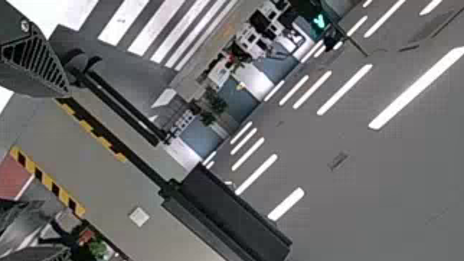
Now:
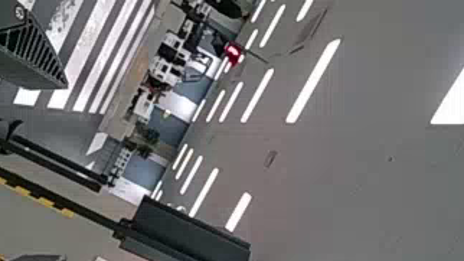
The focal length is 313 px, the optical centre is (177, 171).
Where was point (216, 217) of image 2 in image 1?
[262, 203]
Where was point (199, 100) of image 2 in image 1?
[278, 80]
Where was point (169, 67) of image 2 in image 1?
[257, 37]
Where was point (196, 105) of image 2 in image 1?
[273, 85]
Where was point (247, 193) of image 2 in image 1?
[300, 189]
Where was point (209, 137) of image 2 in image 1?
[277, 121]
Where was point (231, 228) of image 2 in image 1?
[274, 219]
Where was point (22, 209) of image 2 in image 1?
[81, 143]
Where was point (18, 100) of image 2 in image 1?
[102, 36]
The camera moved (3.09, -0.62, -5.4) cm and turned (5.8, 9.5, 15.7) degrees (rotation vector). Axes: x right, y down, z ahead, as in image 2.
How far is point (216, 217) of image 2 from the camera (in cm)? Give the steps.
Match in image 1: (262, 203)
Lens distortion: small
Without the rotation = (262, 203) rotated by (-5.8, -9.5, -15.7) degrees = (219, 217)
Shift in x = 219 - 216 = 3 px, too small to triangulate
Depth ≈ 526.0 cm
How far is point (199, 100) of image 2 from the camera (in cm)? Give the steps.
Match in image 1: (278, 80)
Lens distortion: small
Without the rotation = (278, 80) rotated by (-5.8, -9.5, -15.7) degrees = (200, 100)
Shift in x = 200 - 199 = 1 px, too small to triangulate
Depth ≈ 1266.6 cm
